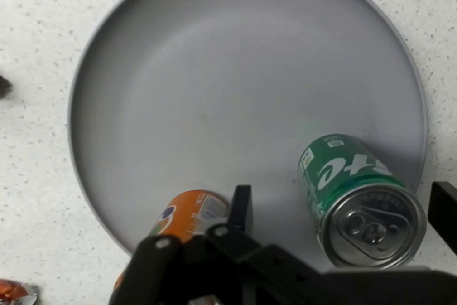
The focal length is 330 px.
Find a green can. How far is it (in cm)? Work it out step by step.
Pixel: (365, 210)
Edges: (311, 218), (405, 186)
Span in the image = sqrt((405 - 311)**2 + (218 - 186)**2) = 99 px
Real span ~ 5.3 cm
Depth = focal length * real span / span in the image = 330 * 5.3 / 99 = 17.7 cm
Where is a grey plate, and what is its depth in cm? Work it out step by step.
Pixel: (218, 80)
Edges: (70, 134), (426, 134)
Span in the image = 426 - 70 = 356 px
Real span ~ 26.9 cm
Depth = focal length * real span / span in the image = 330 * 26.9 / 356 = 24.9 cm
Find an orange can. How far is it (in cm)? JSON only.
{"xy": [196, 210], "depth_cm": 23.4}
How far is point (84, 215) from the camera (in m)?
0.272
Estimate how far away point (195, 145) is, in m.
0.257
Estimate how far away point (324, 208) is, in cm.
17.3
